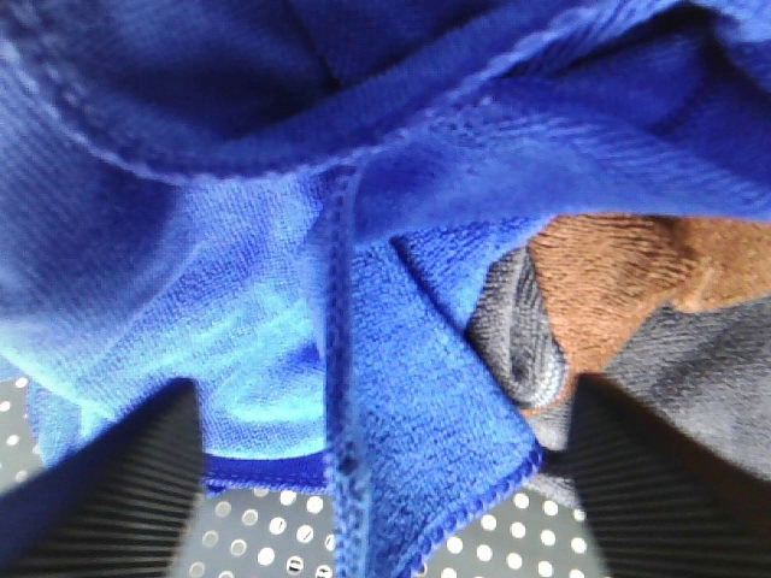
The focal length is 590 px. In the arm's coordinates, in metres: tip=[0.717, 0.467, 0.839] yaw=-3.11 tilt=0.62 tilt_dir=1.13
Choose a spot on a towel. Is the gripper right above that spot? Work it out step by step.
Towel: pixel (241, 302)
Where the gripper would land: (382, 418)
Offset right in the picture ≈ -0.048 m
Offset up in the picture ≈ -0.018 m (measured in the arm's xy plane; from this camera angle, the point appears above the landing spot)
Picture right, in the arm's axes = (cos(yaw), sin(yaw)) = (cos(-3.11), sin(-3.11)) = (-1.000, -0.032)
Picture up, in the arm's axes = (-sin(yaw), cos(yaw)) = (0.032, -1.000)
Move = offset right × picture right + offset up × picture up = -0.048 × (-1.000, -0.032) + (-0.018) × (0.032, -1.000) = (0.047, 0.020) m
Target = tip + move = (0.717, 0.467) + (0.047, 0.020) = (0.764, 0.487) m
Distance to move = √(0.047² + 0.020²) = 0.051 m
Lined up (within 0.02 m)? 0.051 ≥ 0.02, so no
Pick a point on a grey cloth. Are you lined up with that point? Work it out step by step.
Grey cloth: pixel (518, 324)
Where the gripper would land: (382, 418)
Offset right in the picture ≈ 0.023 m
Offset up in the picture ≈ -0.014 m (measured in the arm's xy plane; from this camera angle, the point appears above the landing spot)
Picture right, in the arm's axes = (cos(yaw), sin(yaw)) = (cos(-3.11), sin(-3.11)) = (-1.000, -0.032)
Picture up, in the arm's axes = (-sin(yaw), cos(yaw)) = (0.032, -1.000)
Move = offset right × picture right + offset up × picture up = 0.023 × (-1.000, -0.032) + (-0.014) × (0.032, -1.000) = (-0.023, 0.013) m
Target = tip + move = (0.717, 0.467) + (-0.023, 0.013) = (0.694, 0.480) m
Distance to move = √((-0.023)² + 0.013²) = 0.026 m
Lined up (within 0.02 m)? 0.026 ≥ 0.02, so no
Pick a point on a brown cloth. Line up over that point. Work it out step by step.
Brown cloth: pixel (651, 271)
Where the gripper would land: (382, 418)
Offset right in the picture ≈ 0.045 m
Offset up in the picture ≈ 0.013 m
Picture right, in the arm's axes = (cos(yaw), sin(yaw)) = (cos(-3.11), sin(-3.11)) = (-1.000, -0.032)
Picture up, in the arm's axes = (-sin(yaw), cos(yaw)) = (0.032, -1.000)
Move = offset right × picture right + offset up × picture up = 0.045 × (-1.000, -0.032) + 0.013 × (0.032, -1.000) = (-0.045, -0.014) m
Target = tip + move = (0.717, 0.467) + (-0.045, -0.014) = (0.672, 0.453) m
Distance to move = √((-0.045)² + (-0.014)²) = 0.047 m
Lined up to begin with (within 0.02 m)? 0.047 ≥ 0.02, so no
